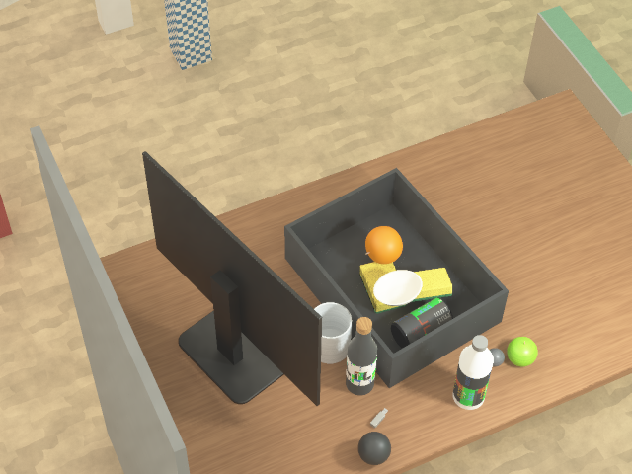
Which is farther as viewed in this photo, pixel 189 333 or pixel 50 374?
pixel 50 374

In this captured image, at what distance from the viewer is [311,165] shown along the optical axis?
159.79 inches

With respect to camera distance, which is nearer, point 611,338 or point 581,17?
point 611,338

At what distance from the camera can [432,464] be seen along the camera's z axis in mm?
3442

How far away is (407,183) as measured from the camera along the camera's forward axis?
2.839 m

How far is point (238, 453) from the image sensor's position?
2573 millimetres

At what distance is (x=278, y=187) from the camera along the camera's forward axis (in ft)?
13.139

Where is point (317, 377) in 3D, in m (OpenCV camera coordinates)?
(0.003, 0.267, 2.420)

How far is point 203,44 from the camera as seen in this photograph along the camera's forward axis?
4.249m

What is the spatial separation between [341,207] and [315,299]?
0.213 m

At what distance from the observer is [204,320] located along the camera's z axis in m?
2.749

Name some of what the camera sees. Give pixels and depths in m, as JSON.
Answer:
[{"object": "bottle", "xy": [361, 359], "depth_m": 2.542}, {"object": "monitor", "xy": [234, 299], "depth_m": 2.497}]

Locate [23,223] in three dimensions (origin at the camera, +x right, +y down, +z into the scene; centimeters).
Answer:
(-89.7, -4.1, 390.9)

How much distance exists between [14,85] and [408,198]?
188.7cm

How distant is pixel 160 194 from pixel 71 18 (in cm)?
210.0

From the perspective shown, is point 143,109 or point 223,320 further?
point 143,109

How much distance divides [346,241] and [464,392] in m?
0.486

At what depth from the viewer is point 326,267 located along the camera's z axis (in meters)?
2.844
